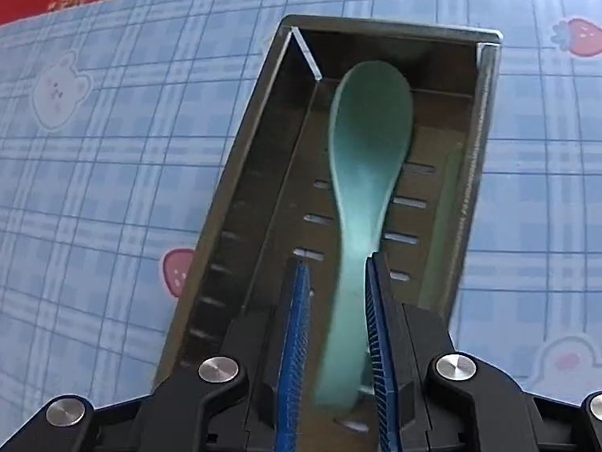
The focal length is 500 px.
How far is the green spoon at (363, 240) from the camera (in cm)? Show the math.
Actual size ≈ 14.4 cm
Endpoints: (356, 397), (373, 60)
Size in pixels = sqrt((373 - 356)^2 + (397 - 60)^2) = 337 px
Distance from the camera = focal length * actual size / size in pixels = 500 * 14.4 / 337 = 21.4 cm
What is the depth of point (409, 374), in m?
0.08
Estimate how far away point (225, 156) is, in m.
0.24
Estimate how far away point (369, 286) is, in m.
0.11
